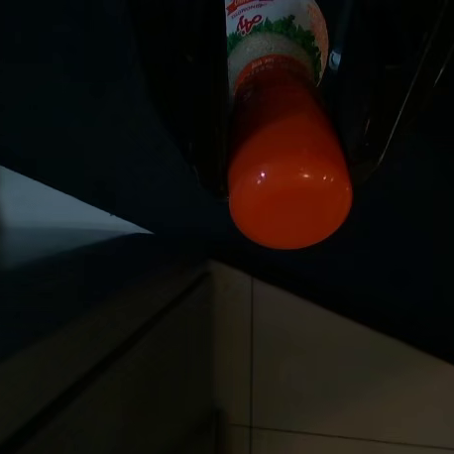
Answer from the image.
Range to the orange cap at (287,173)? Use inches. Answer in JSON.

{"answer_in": 2.8}

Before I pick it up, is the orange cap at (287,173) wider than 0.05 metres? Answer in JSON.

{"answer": false}

